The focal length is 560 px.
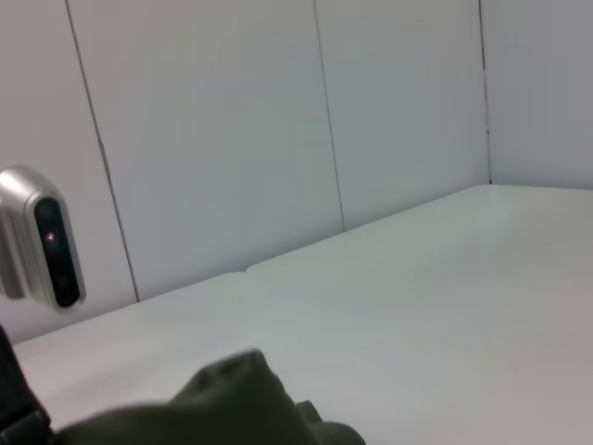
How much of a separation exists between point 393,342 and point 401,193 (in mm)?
571

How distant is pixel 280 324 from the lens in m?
0.646

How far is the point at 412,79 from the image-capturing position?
1.059 metres

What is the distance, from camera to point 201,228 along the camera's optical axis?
0.865 m

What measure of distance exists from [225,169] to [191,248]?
5.30 inches

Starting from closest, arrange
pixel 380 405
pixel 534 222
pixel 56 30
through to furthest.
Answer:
pixel 380 405 < pixel 56 30 < pixel 534 222

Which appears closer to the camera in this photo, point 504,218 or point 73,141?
point 73,141

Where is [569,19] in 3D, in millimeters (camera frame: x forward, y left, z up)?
(982, -463, 355)

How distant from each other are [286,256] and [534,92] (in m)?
0.575

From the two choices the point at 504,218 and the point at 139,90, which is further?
the point at 504,218

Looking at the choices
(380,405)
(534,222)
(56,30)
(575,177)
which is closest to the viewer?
(380,405)

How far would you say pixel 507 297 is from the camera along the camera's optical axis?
61.8cm

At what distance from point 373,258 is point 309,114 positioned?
280 mm

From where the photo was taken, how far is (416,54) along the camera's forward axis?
1055 mm

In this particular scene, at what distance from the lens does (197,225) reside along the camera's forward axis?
86.1cm

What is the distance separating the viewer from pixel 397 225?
98.3 cm

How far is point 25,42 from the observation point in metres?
0.703

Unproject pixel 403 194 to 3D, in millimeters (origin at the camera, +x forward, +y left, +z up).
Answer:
(1091, -198, 59)

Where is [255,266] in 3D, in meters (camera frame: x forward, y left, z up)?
(0.882, 0.073, -0.066)

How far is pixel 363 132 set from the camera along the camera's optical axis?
101.6cm

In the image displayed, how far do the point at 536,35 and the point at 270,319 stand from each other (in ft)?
2.471

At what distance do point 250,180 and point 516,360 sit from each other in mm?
529

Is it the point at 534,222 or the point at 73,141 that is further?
the point at 534,222
